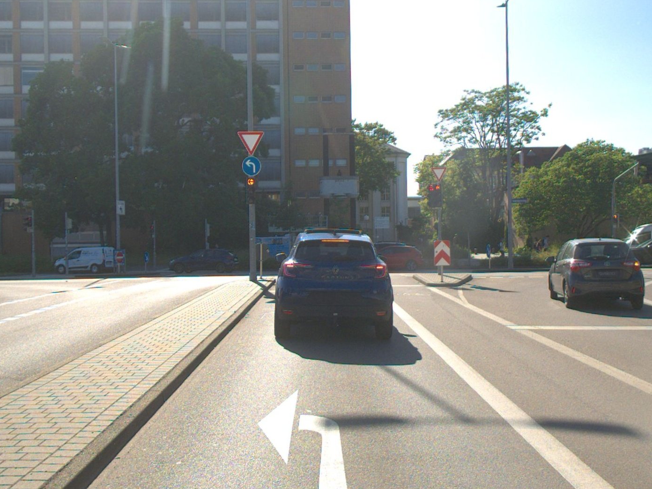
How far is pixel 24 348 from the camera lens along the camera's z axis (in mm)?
10725

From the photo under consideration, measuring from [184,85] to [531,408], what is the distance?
58.5 m

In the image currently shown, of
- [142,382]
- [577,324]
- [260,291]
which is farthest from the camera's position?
[260,291]

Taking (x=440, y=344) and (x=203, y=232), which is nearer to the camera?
(x=440, y=344)

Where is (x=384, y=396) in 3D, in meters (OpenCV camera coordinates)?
(0.56, 1.40, 7.28)

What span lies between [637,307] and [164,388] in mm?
12731

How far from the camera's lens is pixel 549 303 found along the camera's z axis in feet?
58.5

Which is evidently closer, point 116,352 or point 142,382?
point 142,382

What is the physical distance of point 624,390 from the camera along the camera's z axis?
7.63 m

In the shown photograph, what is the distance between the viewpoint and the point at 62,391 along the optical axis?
271 inches

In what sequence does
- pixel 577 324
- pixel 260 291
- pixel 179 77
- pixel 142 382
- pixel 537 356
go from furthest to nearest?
1. pixel 179 77
2. pixel 260 291
3. pixel 577 324
4. pixel 537 356
5. pixel 142 382

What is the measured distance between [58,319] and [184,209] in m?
46.7

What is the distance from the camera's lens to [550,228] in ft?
216

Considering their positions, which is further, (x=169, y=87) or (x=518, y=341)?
(x=169, y=87)

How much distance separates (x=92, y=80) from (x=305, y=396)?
64.1m

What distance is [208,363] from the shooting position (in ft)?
29.9

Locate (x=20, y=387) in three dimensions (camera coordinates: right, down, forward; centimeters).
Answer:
(-313, 139, 783)

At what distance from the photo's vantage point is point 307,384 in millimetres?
7999

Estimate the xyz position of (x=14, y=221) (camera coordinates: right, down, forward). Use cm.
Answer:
(-3130, -218, 7679)

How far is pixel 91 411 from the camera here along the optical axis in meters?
6.20

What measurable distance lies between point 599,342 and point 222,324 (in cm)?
581

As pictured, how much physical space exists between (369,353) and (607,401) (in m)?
3.46

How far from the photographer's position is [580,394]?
7.52 meters
